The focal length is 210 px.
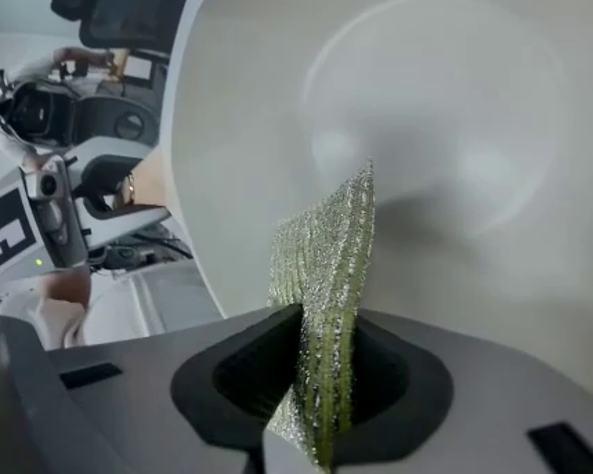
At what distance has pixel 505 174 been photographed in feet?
0.298

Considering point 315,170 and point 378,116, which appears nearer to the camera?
point 378,116

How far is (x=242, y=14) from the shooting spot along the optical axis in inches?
4.31

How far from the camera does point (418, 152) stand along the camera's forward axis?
126 millimetres

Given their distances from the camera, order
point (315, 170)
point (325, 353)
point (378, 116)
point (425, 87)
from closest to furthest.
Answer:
point (325, 353) < point (425, 87) < point (378, 116) < point (315, 170)

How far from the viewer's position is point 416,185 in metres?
0.134

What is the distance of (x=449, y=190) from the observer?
4.67 inches

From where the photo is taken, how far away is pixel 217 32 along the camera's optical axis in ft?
0.377

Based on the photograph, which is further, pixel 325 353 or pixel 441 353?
pixel 325 353

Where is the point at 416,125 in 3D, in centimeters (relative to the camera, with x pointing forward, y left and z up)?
(12.0, -8.5, 7.7)

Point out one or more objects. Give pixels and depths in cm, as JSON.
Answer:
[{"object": "scrubber", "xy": [331, 248], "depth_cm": 9.8}]

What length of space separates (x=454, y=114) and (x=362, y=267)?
0.119m

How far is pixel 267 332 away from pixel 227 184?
11.7cm

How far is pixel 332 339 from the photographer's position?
0.276 ft

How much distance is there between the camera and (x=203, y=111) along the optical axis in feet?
0.481

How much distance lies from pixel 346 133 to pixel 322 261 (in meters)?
0.118

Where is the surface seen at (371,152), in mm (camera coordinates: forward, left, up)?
(150, -59, 66)

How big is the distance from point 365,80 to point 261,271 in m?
0.168
